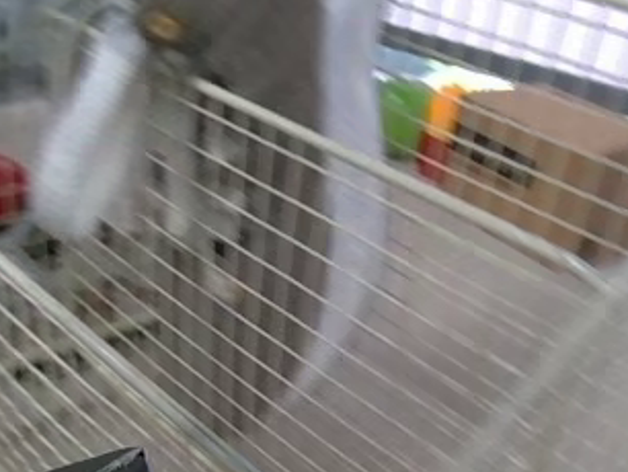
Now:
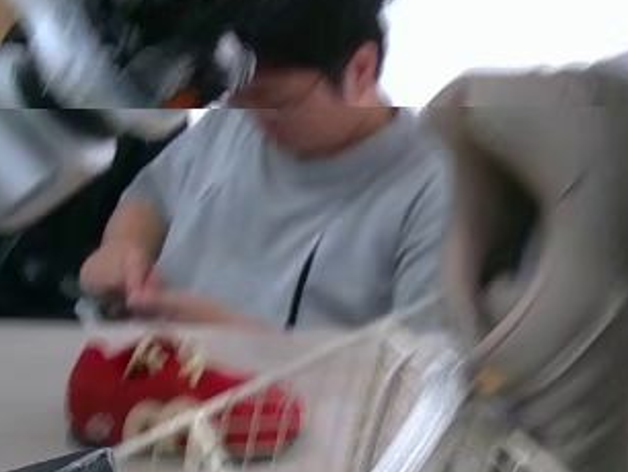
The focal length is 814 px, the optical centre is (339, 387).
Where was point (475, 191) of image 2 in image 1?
out of view
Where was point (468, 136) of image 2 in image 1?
out of view
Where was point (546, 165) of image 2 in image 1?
out of view
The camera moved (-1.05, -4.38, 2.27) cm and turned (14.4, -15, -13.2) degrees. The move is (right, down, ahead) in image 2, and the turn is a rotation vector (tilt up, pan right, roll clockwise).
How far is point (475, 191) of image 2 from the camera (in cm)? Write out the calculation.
In image 1: out of view, so can't triangulate
Depth by eye ≈ 26.5 cm
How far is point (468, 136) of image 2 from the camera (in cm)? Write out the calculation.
In image 1: out of view, so can't triangulate
Depth by eye ≈ 25.4 cm
